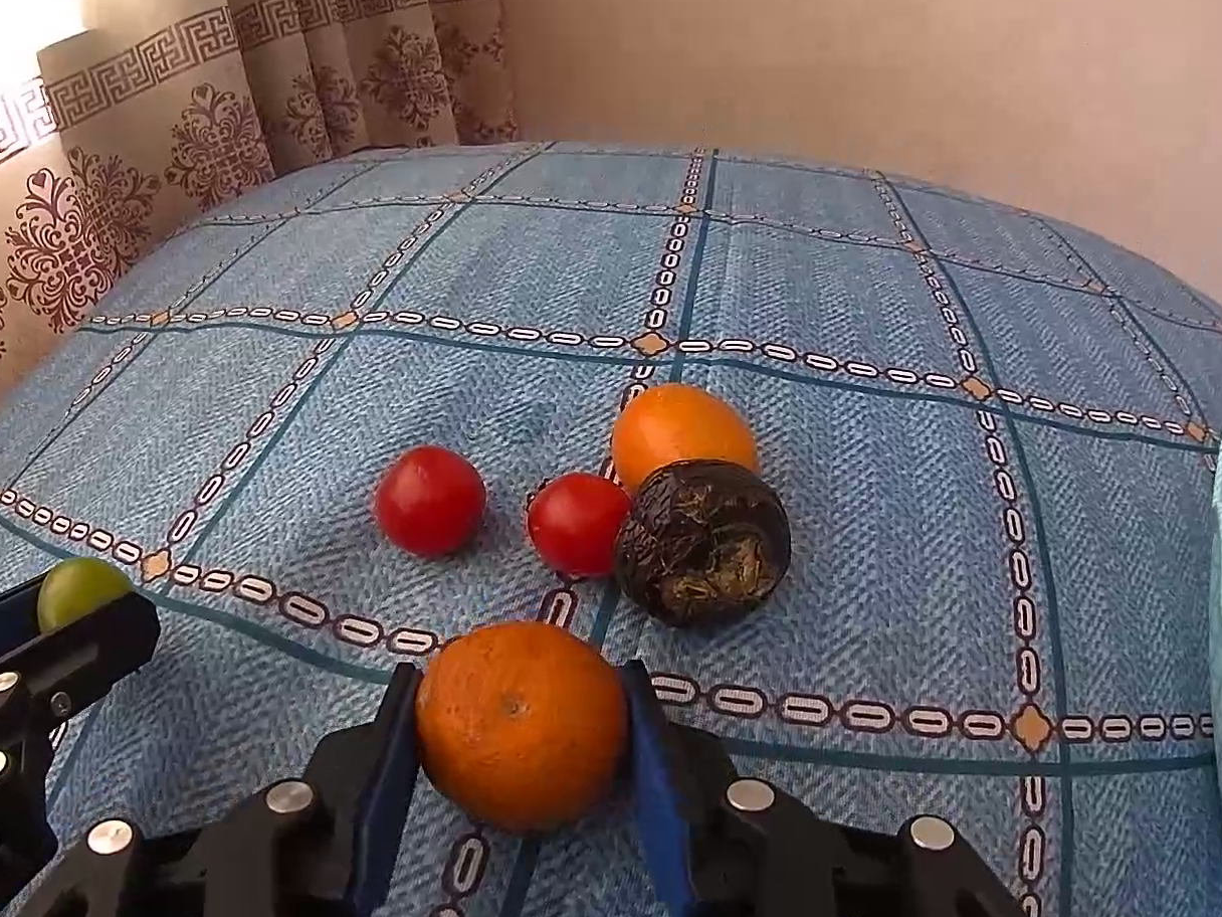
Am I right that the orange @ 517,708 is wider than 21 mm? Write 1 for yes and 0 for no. 1
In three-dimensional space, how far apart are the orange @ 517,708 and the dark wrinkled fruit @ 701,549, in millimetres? Roughly 52 mm.
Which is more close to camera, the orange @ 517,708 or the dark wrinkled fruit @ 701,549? The orange.
